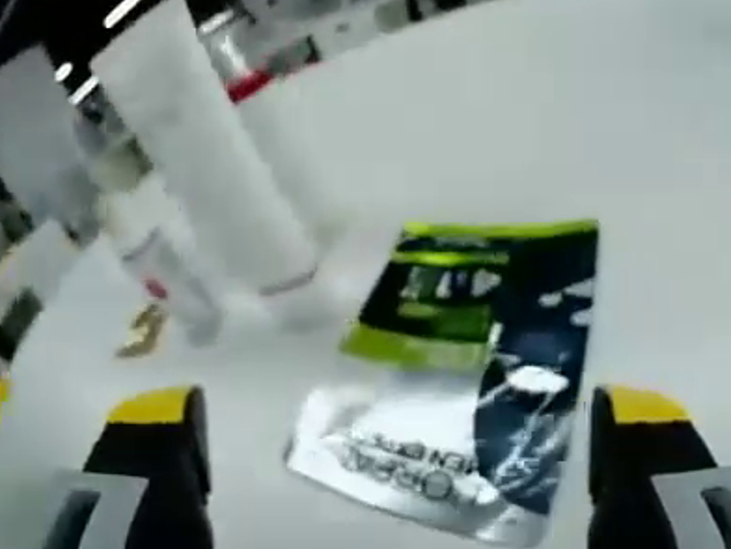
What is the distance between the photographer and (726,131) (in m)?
0.17

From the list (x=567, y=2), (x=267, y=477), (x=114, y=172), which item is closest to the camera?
(x=267, y=477)

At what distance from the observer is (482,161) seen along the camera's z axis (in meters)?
0.28

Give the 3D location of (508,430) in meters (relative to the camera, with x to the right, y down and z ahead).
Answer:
(0.053, 0.062, 0.139)

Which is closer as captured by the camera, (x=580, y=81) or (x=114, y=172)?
(x=580, y=81)

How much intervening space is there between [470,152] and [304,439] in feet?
0.79

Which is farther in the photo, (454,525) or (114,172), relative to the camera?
(114,172)

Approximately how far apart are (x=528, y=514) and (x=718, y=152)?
9.45 inches

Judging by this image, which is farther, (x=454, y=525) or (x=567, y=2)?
(x=567, y=2)

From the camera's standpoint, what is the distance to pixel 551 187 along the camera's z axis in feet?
0.74

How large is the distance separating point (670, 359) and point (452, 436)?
0.312 ft

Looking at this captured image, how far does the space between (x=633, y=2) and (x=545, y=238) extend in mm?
572

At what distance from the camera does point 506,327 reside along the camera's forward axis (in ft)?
0.56

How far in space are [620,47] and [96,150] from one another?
4.68 metres

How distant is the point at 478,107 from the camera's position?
0.35 m

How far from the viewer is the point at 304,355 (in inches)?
8.80

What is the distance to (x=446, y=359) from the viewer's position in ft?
0.57

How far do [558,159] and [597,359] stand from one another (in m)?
0.16

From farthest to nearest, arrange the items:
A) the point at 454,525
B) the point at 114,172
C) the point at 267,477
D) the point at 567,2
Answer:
the point at 114,172 > the point at 567,2 > the point at 267,477 > the point at 454,525

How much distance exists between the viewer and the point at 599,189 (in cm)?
20.5

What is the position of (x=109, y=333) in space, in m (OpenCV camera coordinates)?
(-0.279, 0.073, 0.364)

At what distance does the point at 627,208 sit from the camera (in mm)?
184

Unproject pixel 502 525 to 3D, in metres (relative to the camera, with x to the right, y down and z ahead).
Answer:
(0.046, 0.092, 0.115)
